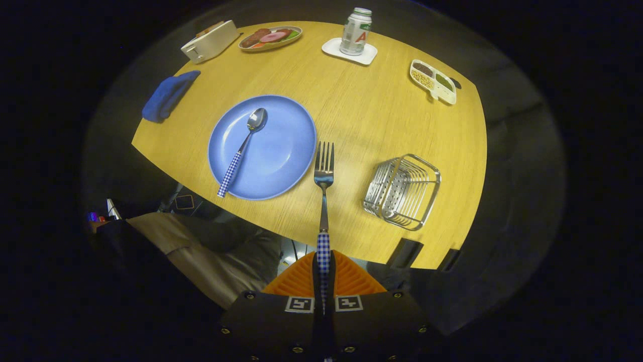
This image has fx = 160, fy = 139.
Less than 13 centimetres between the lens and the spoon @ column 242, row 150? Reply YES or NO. NO
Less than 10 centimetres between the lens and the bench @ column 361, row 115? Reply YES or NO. NO
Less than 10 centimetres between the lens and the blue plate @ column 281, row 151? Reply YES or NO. NO
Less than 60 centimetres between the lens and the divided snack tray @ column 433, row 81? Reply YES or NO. YES
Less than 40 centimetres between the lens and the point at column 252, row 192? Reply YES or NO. YES
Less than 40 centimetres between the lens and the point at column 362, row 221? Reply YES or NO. YES
